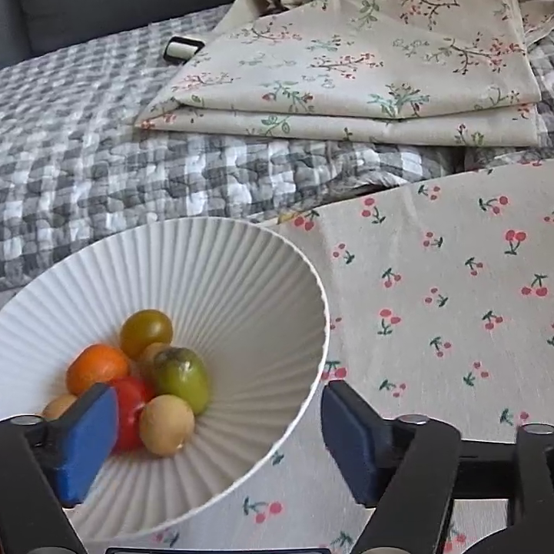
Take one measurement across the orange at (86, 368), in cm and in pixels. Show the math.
Actual size ≈ 3.4 cm
Edge pixels: (66, 377), (124, 354)
Apparent size = √((124 - 66)² + (377 - 354)²) = 62 px
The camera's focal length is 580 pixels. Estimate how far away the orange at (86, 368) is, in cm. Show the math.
Depth = focal length × actual size / apparent size = 580 × 3.4 / 62 = 31.8 cm
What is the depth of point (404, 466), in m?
0.079
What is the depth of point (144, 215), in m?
0.409
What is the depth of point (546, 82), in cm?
35.8
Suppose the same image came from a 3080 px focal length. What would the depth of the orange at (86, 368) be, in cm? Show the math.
Depth = focal length × actual size / apparent size = 3080 × 3.4 / 62 = 168.9 cm
